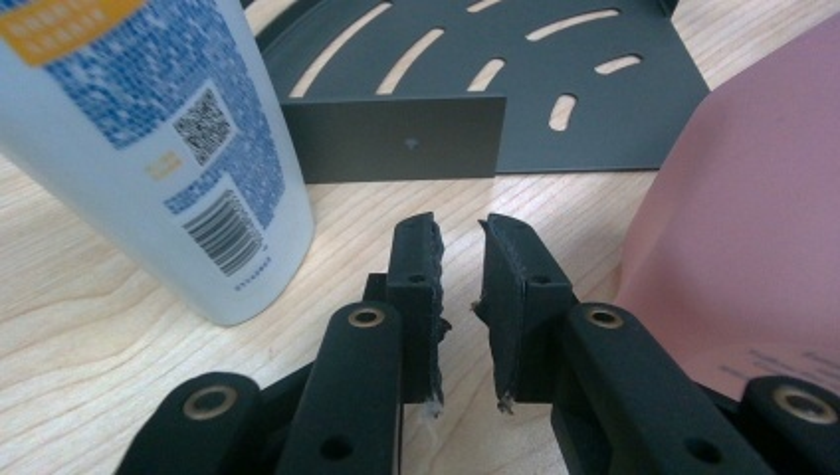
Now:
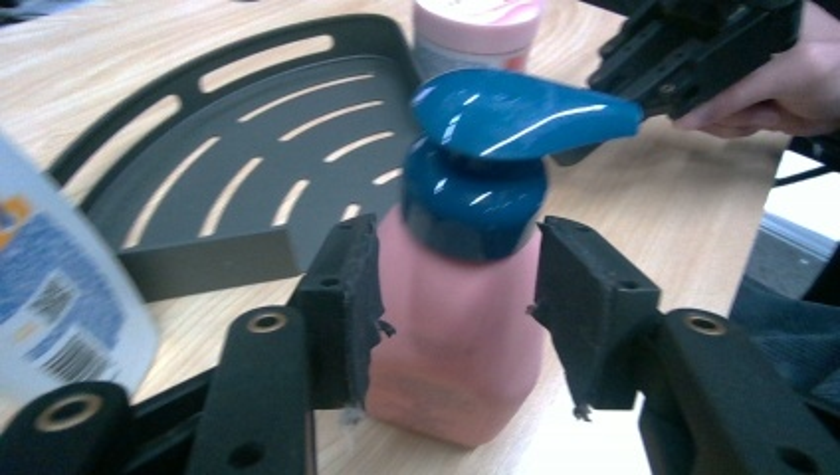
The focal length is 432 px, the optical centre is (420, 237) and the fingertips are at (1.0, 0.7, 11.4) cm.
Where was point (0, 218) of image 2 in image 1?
out of view
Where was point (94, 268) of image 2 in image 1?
[255, 102]
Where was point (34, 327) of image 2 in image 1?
[179, 161]
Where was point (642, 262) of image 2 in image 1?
out of view
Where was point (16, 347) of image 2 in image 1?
[158, 185]
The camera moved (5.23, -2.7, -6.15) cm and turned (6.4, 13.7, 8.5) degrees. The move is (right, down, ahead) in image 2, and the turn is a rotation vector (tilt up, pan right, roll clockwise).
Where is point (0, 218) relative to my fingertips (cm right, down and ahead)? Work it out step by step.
In image 1: out of view, so can't triangulate
Estimated depth ≈ 12.5 cm
Right of the camera ≈ -12.3 cm
Down from the camera ≈ -0.6 cm
From the fingertips = (right, down, depth) − fingertips = (-12.3, -0.6, 12.5) − (1.0, 0.7, 11.4) = (-13.3, -1.3, 1.1) cm
Between the fingers? no
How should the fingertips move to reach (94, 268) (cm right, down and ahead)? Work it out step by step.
In image 1: (255, 102)
Lens distortion: small
Without the rotation = (255, 102) rotated by (-6.4, -13.7, -8.5) degrees = (111, 175)
Disparity in y = 175 − 268 = -93 px
Pixels from centre = 175 − 237 = -62 px
Depth = (focal length × move down − pixels from centre × move ahead) ÷ disparity = (432 × (-2.7) − (-62) × (-6.15)) ÷ (-93) = (-1166.4 − 381.3) ÷ (-93) = -1547.7 ÷ (-93) = 16.6 cm
Right of the camera ≈ -12.7 cm
Down from the camera ≈ 1.2 cm
From the fingertips = (right, down, depth) − fingertips = (-12.7, 1.2, 16.6) − (1.0, 0.7, 11.4) = (-13.7, 0.5, 5.2) cm
Between the fingers? no
